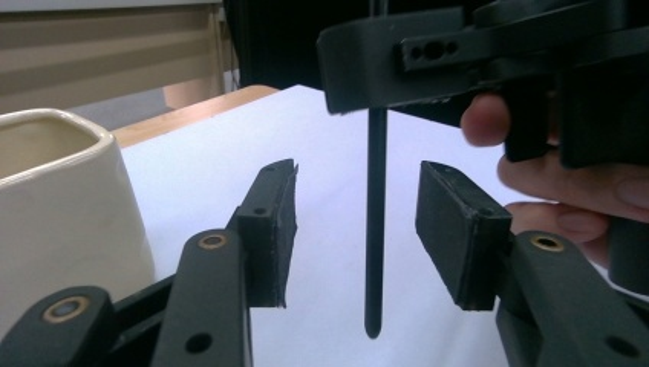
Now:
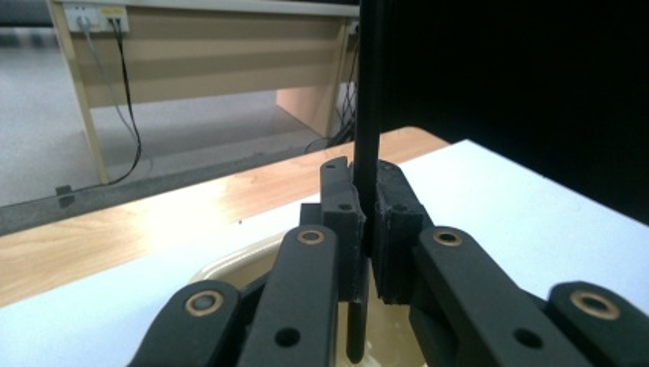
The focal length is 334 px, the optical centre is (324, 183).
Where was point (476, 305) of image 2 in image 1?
on the gripper
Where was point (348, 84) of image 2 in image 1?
[232, 71]
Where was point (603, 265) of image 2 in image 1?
hidden
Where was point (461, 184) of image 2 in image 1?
[281, 116]
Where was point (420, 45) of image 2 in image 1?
[283, 20]
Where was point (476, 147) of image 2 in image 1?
[305, 89]
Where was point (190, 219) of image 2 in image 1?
hidden
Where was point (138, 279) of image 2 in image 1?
out of view
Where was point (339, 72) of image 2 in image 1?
[219, 61]
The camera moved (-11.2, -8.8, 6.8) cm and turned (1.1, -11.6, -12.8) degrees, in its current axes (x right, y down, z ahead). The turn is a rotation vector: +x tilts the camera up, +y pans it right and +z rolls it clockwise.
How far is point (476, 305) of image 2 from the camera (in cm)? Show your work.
In image 1: it moves with the camera, so can't triangulate
Depth ≈ 5.5 cm
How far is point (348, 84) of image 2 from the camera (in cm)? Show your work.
In image 1: (232, 71)
Lens distortion: small
Corrected for the turn = (232, 71) rotated by (-1.1, 11.6, 12.8) degrees = (327, 71)
Shift in x = 327 − 348 = -21 px
Pixels from centre = 327 − 324 = 3 px
Depth = (focal length × move right − pixels from centre × move ahead) ÷ shift = (334 × (-11.2) − 3 × 6.8) ÷ (-21) = (-3740.8 − 20.4) ÷ (-21) = -3761.2 ÷ (-21) = 179.1 cm
